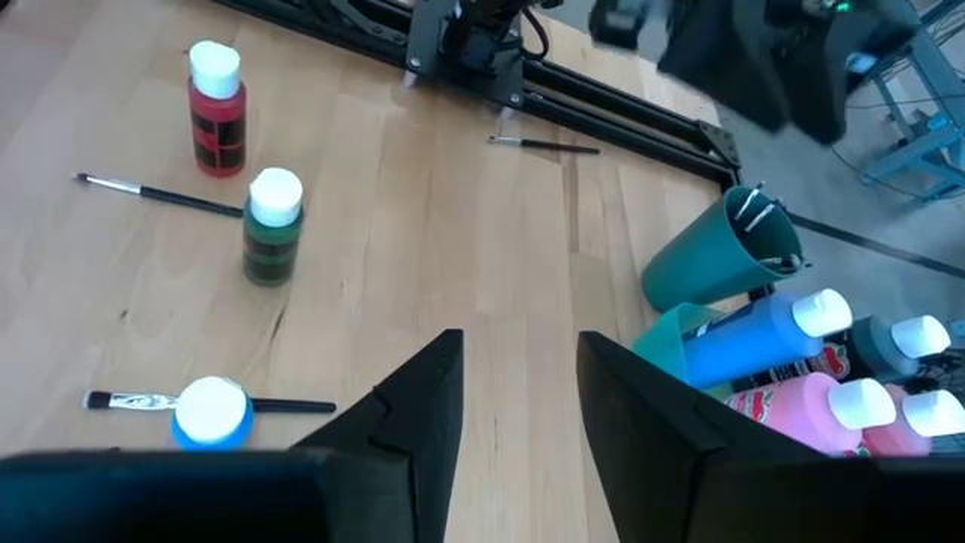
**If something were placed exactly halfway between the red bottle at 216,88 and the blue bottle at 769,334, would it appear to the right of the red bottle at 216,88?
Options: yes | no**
yes

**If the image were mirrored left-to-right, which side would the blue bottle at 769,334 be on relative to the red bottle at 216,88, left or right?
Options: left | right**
left

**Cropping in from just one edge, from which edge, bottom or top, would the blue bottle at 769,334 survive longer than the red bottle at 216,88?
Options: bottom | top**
top

